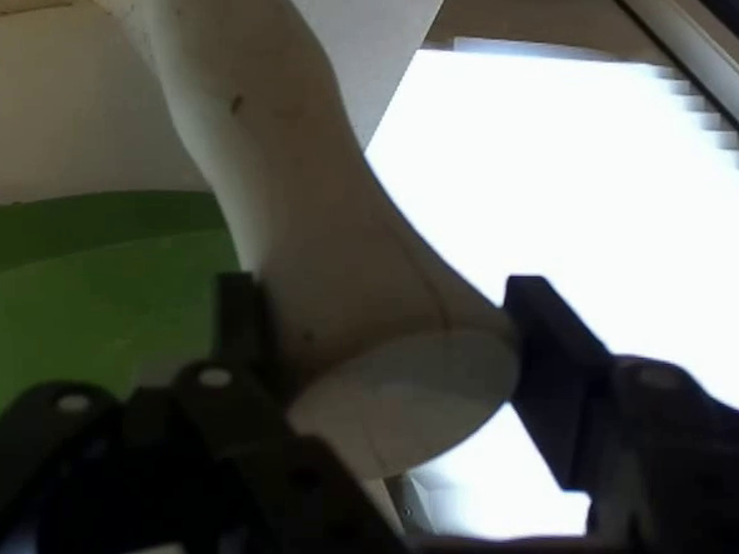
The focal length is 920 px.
Operator: For this image, determine the depth of point 240,49. In cm, please.
Robot: 19.6 centimeters.
Operator: Quick one: the mortar at pixel 251,66 nearer the lens than point 544,447? Answer yes or no.
Robot: No.
Operator: I want to know how far point 166,171 is from the camera. In cm, please.
Robot: 40.1 centimeters.
Operator: How far off is point 81,143 from whoever took this picture, in cm?
Robot: 40.3 centimeters.
Operator: How much more remote from the camera is point 23,166 than point 229,10, in cm?
Robot: 18.0 centimeters.
Operator: Distance of point 447,350 from the lens, in cm?
Robot: 15.2 centimeters.
Operator: Between point 240,49 and the mortar at pixel 251,66, what's the distance, in cm?
Robot: 0.7 centimeters.
